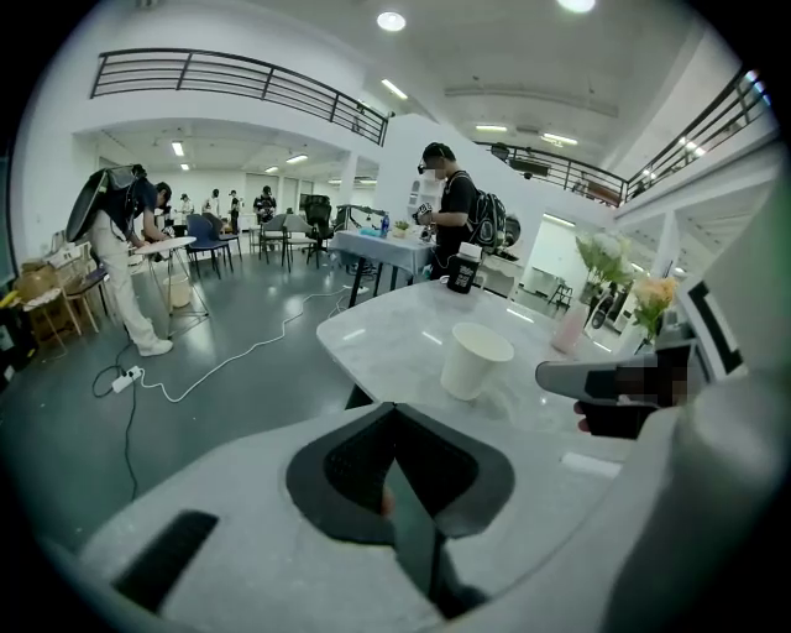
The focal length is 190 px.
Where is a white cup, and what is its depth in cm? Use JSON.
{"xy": [476, 350], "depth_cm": 18.3}
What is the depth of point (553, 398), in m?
0.22
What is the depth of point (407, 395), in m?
0.20
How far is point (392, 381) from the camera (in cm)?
21.6
